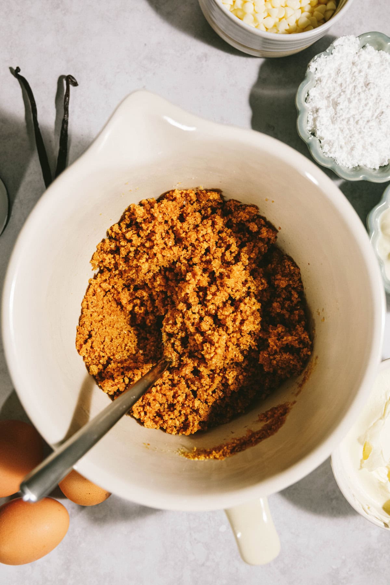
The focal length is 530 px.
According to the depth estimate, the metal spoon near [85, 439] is 31.6 cm from the camera.
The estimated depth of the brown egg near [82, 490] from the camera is 45.6 cm.
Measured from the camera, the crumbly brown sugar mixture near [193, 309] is 37.7 cm away.
